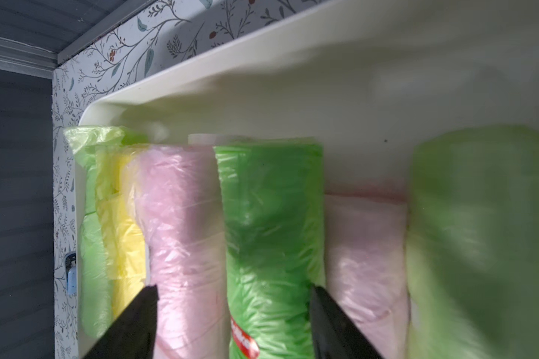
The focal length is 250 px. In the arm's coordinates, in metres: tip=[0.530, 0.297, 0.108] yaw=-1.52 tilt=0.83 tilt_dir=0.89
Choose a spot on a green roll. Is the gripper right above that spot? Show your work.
Green roll: pixel (269, 172)
Spot straight below the gripper: (241, 298)
Error right in the picture ≈ 0.014 m
Error up in the picture ≈ 0.045 m
Picture right, in the arm's axes = (cos(yaw), sin(yaw)) = (cos(-1.52), sin(-1.52)) = (0.051, -0.999)
Picture up, in the arm's axes = (-sin(yaw), cos(yaw)) = (0.999, 0.051)
Move = error right · picture right + error up · picture up = 0.014 · (0.051, -0.999) + 0.045 · (0.999, 0.051) = (0.046, -0.012) m
New position = tip + move = (0.530, 0.297) + (0.046, -0.012) = (0.576, 0.285) m
Distance to move = √(0.046² + (-0.012)²) = 0.048 m
Lined up (within 0.02 m)? 0.048 ≥ 0.02, so no
